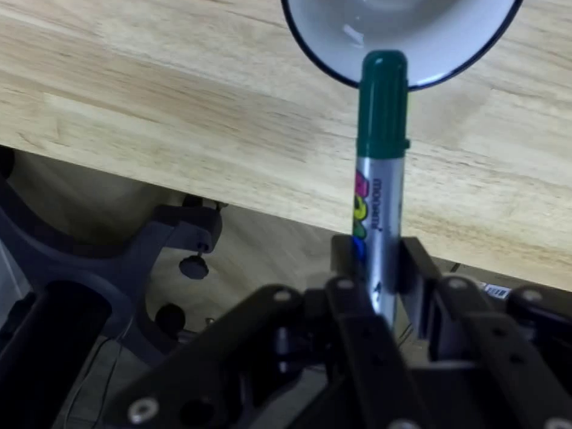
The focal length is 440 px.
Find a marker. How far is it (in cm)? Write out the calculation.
Location: (383, 143)
Opposite edges: (355, 187), (402, 189)
Size in pixels = √((402 − 355)² + (189 − 187)²) = 47 px
True size ≈ 1.7 cm
Depth = focal length × true size ÷ size in pixels = 440 × 1.7 ÷ 47 = 15.9 cm
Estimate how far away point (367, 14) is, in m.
0.25
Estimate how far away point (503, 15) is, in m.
0.18
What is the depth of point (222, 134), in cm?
34.7
